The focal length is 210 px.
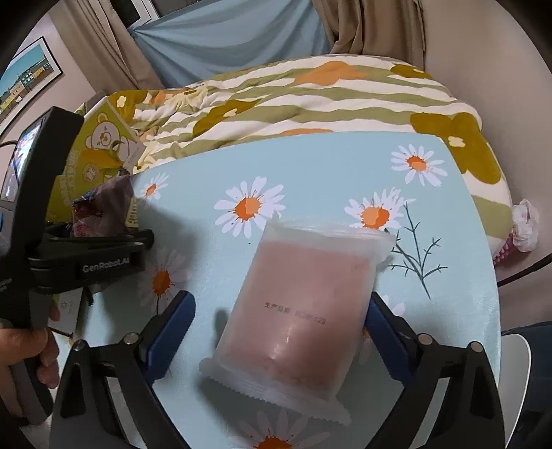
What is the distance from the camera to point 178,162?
23.2 centimetres

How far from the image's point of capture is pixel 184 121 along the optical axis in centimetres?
71.0

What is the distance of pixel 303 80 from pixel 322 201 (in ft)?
2.343

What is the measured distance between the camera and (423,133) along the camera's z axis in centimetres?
38.3

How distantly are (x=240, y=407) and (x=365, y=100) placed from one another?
701mm

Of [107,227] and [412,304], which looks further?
[107,227]

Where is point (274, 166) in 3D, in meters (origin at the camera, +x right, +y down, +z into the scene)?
(-0.003, -0.062, 0.184)

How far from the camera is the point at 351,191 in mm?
152

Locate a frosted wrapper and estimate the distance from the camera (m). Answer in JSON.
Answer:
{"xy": [300, 307], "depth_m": 0.092}

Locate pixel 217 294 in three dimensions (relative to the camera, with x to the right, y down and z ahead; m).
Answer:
(-0.041, 0.041, 0.139)

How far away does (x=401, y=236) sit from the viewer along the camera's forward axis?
12.5 centimetres

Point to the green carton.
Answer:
(92, 162)

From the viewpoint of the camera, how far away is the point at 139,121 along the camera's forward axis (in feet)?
2.607

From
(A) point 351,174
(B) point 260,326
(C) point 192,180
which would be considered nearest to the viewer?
(B) point 260,326

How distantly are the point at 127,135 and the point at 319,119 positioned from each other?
45.6cm

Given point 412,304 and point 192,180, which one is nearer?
point 412,304

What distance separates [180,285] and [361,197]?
0.154m

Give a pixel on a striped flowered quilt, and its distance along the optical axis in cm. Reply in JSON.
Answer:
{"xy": [293, 99], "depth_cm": 54.4}

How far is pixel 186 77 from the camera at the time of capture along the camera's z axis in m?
1.120

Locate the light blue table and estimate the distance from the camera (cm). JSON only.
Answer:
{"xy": [328, 165], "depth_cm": 16.9}

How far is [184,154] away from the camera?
1.794 ft
